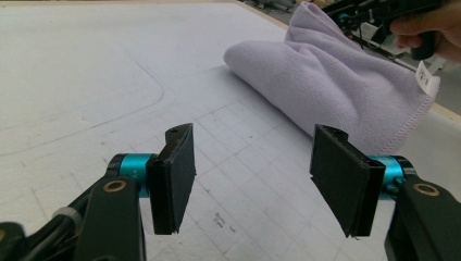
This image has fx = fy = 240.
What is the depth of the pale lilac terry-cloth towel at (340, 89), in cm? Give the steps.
Real size ≈ 15.0 cm
Opposite edges: (273, 43), (406, 134)
Size in pixels = sqrt((406 - 273)^2 + (134 - 43)^2) = 161 px
Distance from the camera = focal length * real size / size in pixels = 240 * 15.0 / 161 = 22.4 cm
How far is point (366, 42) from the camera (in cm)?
283.3
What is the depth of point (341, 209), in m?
0.080
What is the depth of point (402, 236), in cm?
6.7
